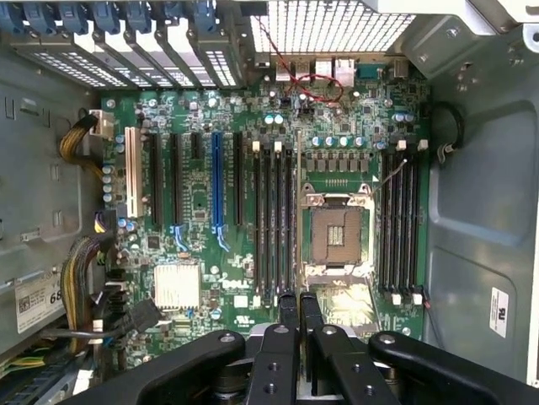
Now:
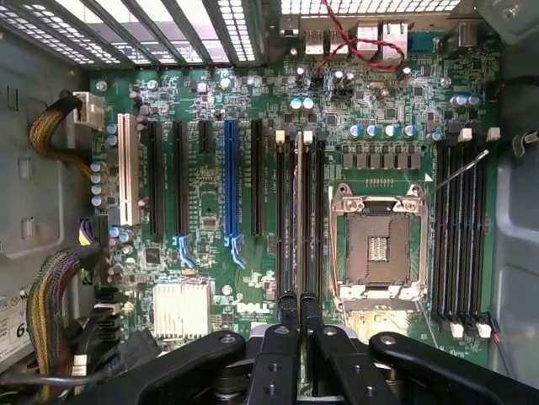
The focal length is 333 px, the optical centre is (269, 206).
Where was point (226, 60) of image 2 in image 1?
[213, 84]
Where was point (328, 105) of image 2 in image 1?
[295, 120]
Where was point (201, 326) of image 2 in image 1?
[193, 299]
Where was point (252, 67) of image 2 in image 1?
[234, 90]
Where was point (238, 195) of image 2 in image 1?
[223, 193]
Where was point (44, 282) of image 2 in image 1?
[74, 259]
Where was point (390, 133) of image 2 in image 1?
[344, 143]
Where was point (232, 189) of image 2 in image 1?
[218, 188]
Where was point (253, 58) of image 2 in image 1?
[234, 84]
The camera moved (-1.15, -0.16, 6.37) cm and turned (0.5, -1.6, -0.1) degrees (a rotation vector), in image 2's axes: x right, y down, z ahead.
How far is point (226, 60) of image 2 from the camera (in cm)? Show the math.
In image 1: (213, 84)
Lens distortion: small
Corrected for the turn = (213, 84) rotated by (-0.5, 1.6, 0.1) degrees = (223, 88)
Shift in y = 88 − 60 = 28 px
Pixels from centre = 88 − 206 = -118 px
Depth = (focal length × move down − pixels from centre × move ahead) ÷ shift = (333 × (-0.16) − (-118) × 6.37) ÷ 28 = (-53.28 − (-751.66)) ÷ 28 = 698.38 ÷ 28 = 24.9 cm
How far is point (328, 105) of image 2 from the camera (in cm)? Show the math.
In image 1: (295, 120)
Lens distortion: small
Corrected for the turn = (295, 120) rotated by (-0.5, 1.6, 0.1) degrees = (304, 123)
Shift in x = 304 − 328 = -24 px
Pixels from centre = 304 − 269 = 35 px
Depth = (focal length × move right − pixels from centre × move ahead) ÷ shift = (333 × (-1.15) − 35 × 6.37) ÷ (-24) = (-382.95 − 222.95) ÷ (-24) = -605.9 ÷ (-24) = 25.2 cm
